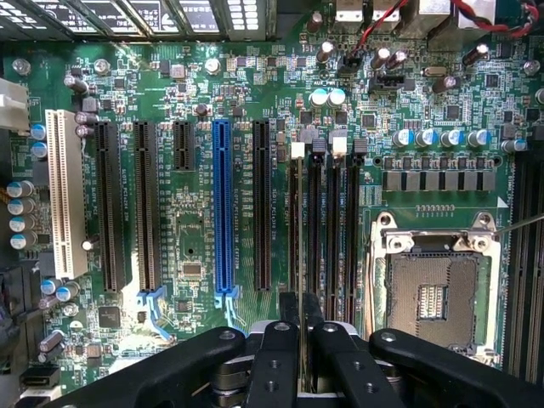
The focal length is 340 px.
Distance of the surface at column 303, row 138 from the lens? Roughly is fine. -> roughly 0.18 meters
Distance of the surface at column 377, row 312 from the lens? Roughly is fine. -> roughly 0.19 meters
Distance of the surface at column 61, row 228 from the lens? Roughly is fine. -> roughly 0.17 meters
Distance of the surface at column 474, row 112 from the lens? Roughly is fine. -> roughly 0.18 meters
